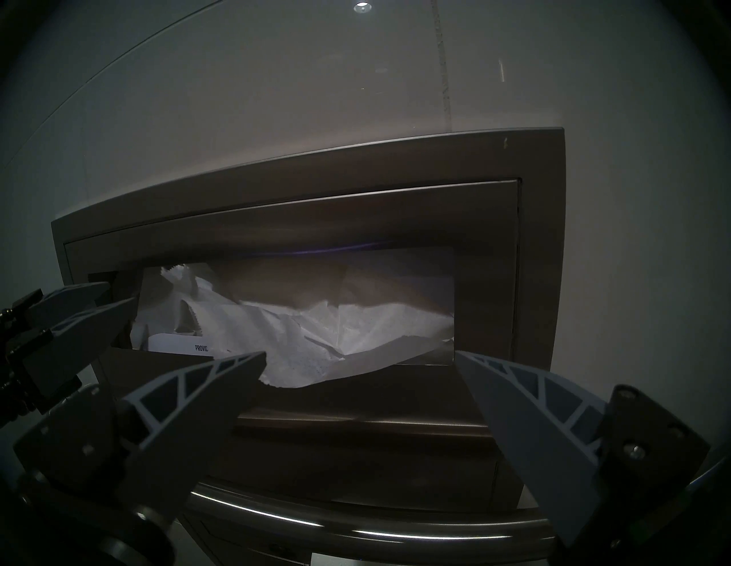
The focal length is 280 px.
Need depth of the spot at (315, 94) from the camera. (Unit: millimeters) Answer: Depth: 151 millimeters.
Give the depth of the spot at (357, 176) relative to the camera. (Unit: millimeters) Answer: It's roughly 152 millimeters from the lens.
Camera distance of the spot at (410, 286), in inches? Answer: About 7.7 inches.
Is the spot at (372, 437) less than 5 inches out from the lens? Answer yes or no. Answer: no
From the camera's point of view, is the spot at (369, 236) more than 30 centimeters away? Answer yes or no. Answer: no
